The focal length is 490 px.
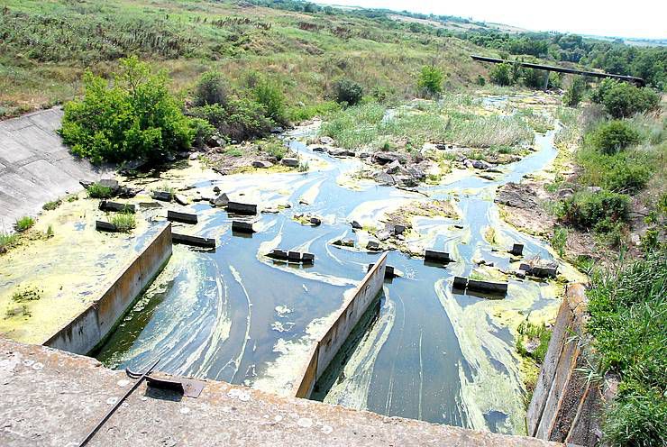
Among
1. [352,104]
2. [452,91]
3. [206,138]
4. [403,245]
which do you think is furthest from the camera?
[452,91]

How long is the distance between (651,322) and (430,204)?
39.6 feet

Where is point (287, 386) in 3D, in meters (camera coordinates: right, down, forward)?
(-0.81, 2.91, 8.82)

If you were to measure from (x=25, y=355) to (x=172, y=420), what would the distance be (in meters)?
2.33

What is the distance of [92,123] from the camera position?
63.0ft

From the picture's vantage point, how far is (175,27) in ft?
113

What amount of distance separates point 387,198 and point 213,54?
68.1 feet

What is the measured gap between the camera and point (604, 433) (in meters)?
5.29

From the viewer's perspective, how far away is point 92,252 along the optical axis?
12609 mm

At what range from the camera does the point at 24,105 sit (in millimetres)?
19062

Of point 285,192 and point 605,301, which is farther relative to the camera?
point 285,192

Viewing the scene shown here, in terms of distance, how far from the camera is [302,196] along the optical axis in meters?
18.1

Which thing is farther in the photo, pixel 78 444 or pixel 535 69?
pixel 535 69

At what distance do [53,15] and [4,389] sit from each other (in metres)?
29.6

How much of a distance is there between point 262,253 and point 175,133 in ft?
30.1

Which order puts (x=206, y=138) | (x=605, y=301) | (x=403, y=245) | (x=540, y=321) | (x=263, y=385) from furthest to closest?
1. (x=206, y=138)
2. (x=403, y=245)
3. (x=540, y=321)
4. (x=263, y=385)
5. (x=605, y=301)

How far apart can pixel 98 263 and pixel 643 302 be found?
37.2 feet

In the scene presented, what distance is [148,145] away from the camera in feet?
62.0

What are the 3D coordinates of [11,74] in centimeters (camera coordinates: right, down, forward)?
(-1391, -644, 2128)

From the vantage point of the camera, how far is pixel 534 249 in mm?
15266

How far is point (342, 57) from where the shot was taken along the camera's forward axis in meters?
40.7

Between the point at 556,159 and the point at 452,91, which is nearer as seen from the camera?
the point at 556,159

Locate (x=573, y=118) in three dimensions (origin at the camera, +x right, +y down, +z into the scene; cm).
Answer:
(1638, -716, 3362)
